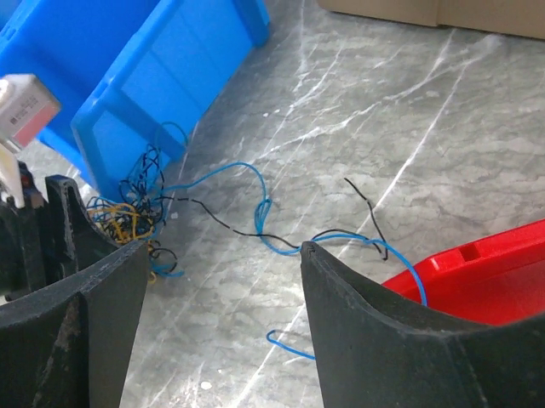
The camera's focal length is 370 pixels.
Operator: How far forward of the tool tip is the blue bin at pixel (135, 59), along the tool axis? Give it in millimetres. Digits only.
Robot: 158
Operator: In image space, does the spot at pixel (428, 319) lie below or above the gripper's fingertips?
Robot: below
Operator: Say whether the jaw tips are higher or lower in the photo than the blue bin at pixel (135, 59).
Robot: lower
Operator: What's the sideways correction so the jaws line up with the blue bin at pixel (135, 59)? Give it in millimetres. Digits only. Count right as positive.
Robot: -65
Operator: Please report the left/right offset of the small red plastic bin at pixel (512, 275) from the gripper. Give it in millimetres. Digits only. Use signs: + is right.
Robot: 171
